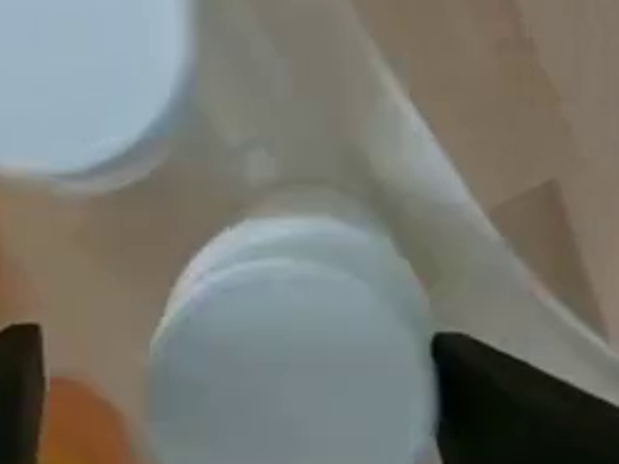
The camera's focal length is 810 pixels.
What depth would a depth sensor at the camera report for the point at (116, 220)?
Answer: I'd say 175mm.
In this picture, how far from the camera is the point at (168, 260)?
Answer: Depth: 177mm.
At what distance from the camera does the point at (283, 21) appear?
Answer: Around 179mm.
